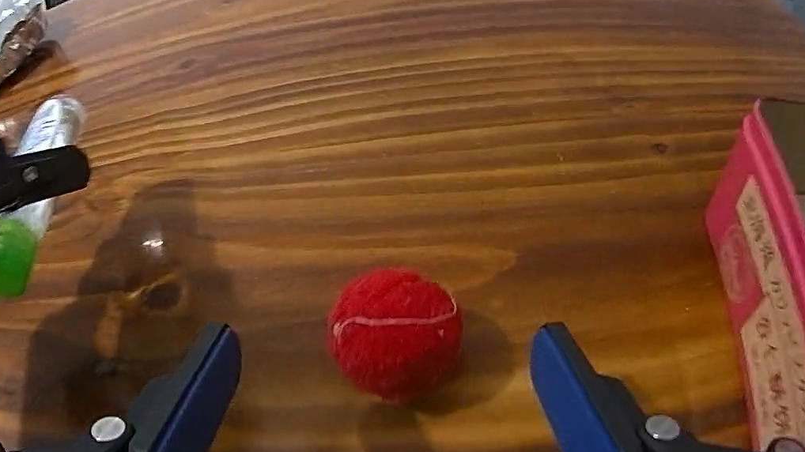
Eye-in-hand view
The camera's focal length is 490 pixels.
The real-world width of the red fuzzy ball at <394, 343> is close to 4.0 cm.
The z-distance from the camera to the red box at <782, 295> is 10.4 cm.
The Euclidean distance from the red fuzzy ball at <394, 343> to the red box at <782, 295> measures 11.6 cm.
